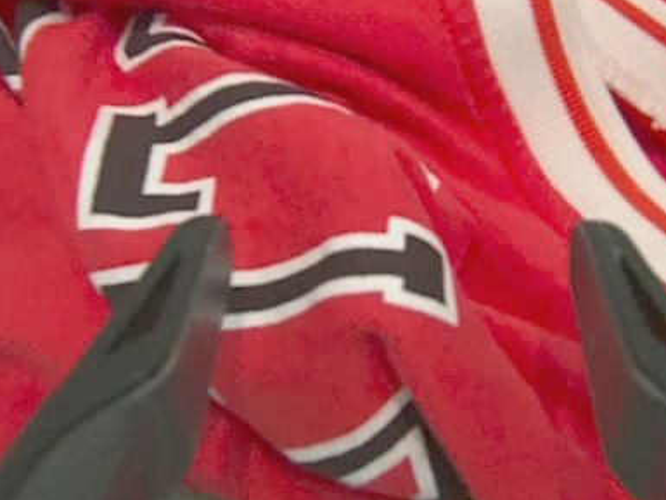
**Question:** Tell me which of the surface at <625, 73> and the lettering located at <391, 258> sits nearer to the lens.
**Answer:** the lettering located at <391, 258>

